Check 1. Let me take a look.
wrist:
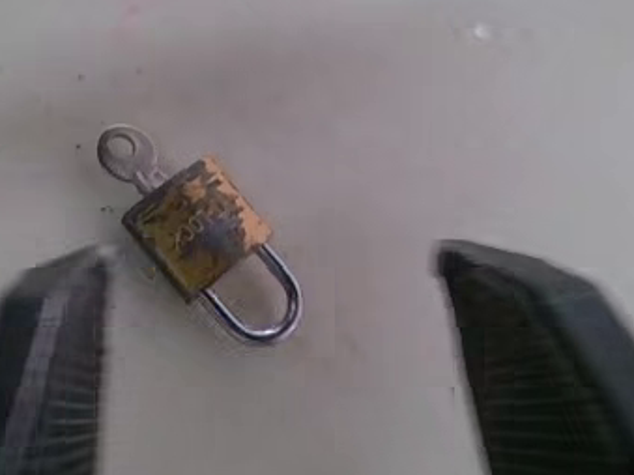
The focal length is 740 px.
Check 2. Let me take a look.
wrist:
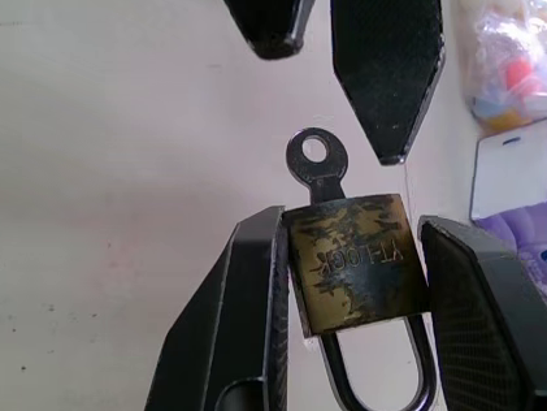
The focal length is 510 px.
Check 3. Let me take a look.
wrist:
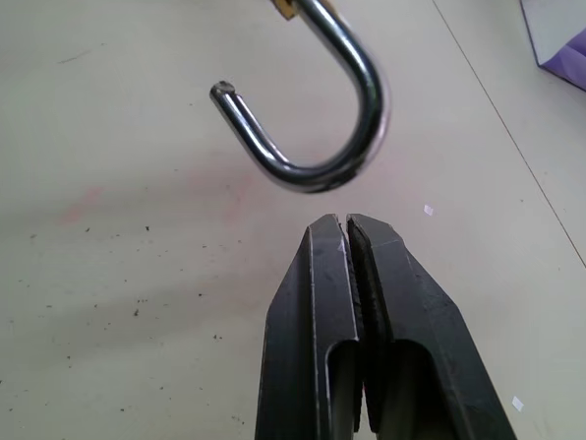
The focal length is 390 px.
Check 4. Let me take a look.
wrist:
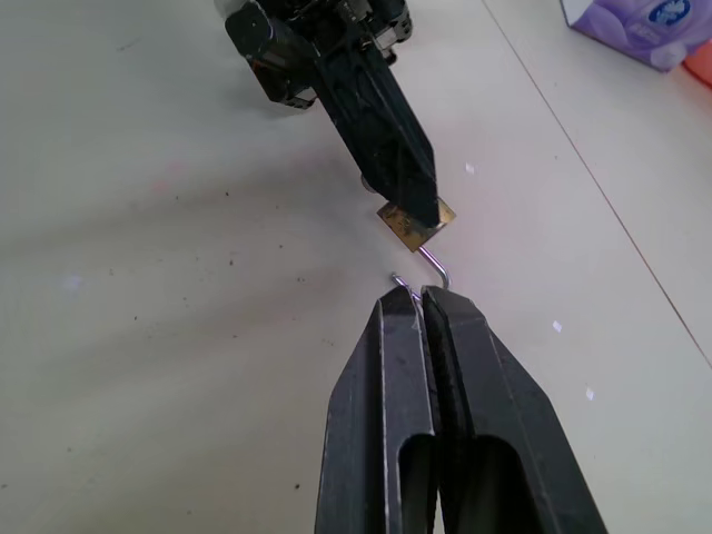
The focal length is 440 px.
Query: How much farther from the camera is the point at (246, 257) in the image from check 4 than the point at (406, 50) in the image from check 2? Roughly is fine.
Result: 3 cm
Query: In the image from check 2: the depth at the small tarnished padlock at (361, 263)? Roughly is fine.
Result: 10 cm
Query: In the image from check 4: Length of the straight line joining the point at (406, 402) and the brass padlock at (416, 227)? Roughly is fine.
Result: 12 cm
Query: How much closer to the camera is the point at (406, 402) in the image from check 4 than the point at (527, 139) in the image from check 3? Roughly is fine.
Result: 18 cm
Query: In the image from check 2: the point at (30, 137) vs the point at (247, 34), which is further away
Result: The point at (30, 137)
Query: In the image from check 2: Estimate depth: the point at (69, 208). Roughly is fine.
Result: 16 cm
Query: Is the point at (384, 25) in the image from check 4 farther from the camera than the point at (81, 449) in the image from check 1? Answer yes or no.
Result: Yes
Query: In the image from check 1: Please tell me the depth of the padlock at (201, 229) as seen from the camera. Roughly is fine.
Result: 15 cm
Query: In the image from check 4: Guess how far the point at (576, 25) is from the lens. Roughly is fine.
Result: 34 cm
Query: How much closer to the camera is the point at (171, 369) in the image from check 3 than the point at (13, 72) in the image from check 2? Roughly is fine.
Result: 4 cm
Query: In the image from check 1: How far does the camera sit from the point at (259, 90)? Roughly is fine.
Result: 18 cm
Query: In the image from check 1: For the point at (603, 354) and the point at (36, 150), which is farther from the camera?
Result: The point at (36, 150)
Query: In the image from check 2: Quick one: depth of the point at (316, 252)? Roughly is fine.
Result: 10 cm
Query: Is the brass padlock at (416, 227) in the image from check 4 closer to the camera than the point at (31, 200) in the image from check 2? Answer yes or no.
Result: No
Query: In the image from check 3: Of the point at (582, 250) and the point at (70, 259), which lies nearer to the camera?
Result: The point at (70, 259)
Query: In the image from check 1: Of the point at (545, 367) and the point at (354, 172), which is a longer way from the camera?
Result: The point at (354, 172)
